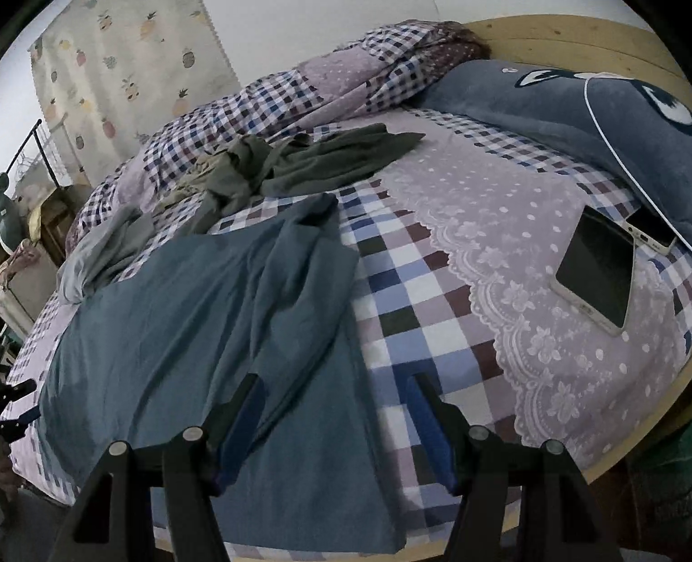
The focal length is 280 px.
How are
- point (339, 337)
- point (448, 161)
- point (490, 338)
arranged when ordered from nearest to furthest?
point (490, 338) → point (339, 337) → point (448, 161)

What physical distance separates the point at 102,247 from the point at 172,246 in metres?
0.302

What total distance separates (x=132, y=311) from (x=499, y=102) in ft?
2.622

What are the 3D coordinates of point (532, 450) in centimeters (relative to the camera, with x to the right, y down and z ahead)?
(6.1, 5.3, 6.2)

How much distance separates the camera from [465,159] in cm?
42.8

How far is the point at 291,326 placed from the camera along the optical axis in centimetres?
19.1

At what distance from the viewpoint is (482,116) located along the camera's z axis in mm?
559

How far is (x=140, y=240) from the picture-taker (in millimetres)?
521

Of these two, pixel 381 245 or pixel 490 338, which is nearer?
pixel 490 338

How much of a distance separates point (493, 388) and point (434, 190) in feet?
0.923

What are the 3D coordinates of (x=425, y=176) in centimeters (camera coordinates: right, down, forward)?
(12.1, -16.1, 39.4)

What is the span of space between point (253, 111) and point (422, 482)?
3.186 feet

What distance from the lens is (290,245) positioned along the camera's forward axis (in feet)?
0.820

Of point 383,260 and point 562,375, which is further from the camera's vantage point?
point 383,260

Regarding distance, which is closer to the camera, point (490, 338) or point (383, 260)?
point (490, 338)

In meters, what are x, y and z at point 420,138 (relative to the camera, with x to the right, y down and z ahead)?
(0.145, -0.281, 0.482)

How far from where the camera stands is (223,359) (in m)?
0.181

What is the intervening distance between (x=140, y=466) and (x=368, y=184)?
0.427 metres

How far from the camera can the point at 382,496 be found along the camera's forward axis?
0.110 m

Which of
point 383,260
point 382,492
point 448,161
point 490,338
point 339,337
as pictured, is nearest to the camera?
point 382,492

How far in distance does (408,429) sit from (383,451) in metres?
0.018

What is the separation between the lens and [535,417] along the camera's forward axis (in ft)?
0.400

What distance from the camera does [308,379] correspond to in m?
0.164
